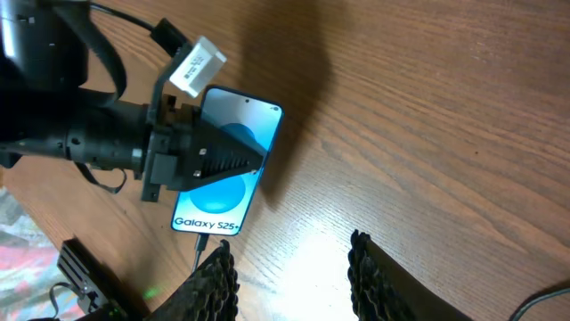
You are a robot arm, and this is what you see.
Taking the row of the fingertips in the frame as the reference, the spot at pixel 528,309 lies below it.
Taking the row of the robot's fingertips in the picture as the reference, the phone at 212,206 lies above it.
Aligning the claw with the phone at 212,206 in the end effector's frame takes 7.2 cm left and 9.4 cm down.
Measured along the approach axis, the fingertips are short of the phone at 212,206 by 17.5 cm.
